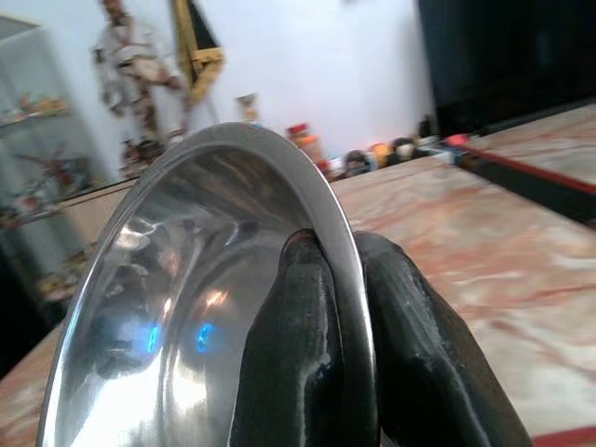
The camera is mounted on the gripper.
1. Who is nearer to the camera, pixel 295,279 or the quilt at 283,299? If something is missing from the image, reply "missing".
missing
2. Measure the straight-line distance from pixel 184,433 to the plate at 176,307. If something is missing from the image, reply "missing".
5.3 cm
